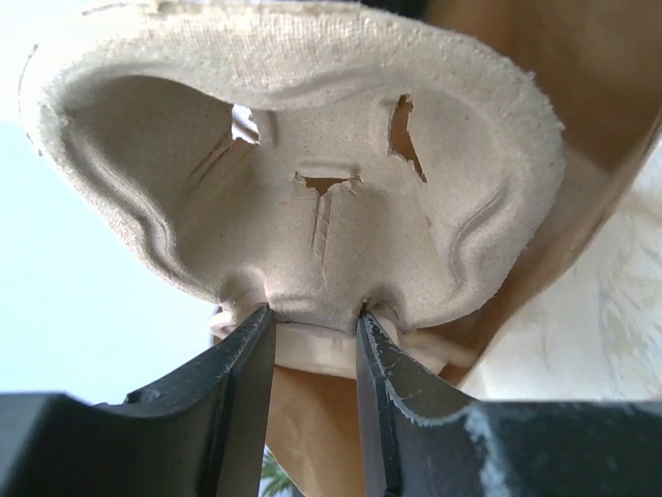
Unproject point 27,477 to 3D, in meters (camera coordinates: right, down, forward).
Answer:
(-0.023, 0.017, 0.029)

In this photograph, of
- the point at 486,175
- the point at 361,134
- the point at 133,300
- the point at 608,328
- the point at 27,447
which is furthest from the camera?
the point at 133,300

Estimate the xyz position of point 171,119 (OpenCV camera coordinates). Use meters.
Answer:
(-0.043, -0.034, 0.104)

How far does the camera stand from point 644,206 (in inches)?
14.78

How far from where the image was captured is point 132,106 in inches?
3.60

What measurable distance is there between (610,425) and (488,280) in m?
0.085

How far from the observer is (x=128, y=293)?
25.53 inches

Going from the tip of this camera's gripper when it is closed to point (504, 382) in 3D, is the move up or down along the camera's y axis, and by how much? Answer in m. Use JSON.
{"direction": "down", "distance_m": 0.125}

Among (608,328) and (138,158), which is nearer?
(138,158)

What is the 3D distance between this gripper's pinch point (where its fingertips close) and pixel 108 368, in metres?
0.575

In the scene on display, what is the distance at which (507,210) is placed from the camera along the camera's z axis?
0.095 metres

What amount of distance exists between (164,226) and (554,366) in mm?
433

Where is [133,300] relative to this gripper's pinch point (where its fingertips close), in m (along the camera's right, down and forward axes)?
(-0.322, 0.055, 0.501)

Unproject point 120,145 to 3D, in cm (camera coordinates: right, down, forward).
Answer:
(-5.1, -2.5, 9.4)

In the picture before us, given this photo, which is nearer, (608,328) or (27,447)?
(27,447)

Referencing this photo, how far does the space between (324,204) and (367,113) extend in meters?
0.034

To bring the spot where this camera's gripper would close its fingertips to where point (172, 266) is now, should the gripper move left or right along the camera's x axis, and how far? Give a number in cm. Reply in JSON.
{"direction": "left", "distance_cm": 4.2}

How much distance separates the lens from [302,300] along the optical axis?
0.131 metres

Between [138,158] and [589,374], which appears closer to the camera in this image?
[138,158]

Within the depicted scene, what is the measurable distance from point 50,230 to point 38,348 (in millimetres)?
179

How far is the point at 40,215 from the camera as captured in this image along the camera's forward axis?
0.611 metres

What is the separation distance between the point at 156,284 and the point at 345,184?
24.89 inches

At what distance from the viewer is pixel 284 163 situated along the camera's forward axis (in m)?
0.132

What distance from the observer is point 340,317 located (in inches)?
5.19

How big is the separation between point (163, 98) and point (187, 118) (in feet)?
0.035

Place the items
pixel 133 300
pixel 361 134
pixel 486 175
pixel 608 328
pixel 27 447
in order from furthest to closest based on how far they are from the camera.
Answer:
pixel 133 300 > pixel 608 328 > pixel 361 134 > pixel 486 175 > pixel 27 447

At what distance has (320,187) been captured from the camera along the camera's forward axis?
13.8cm
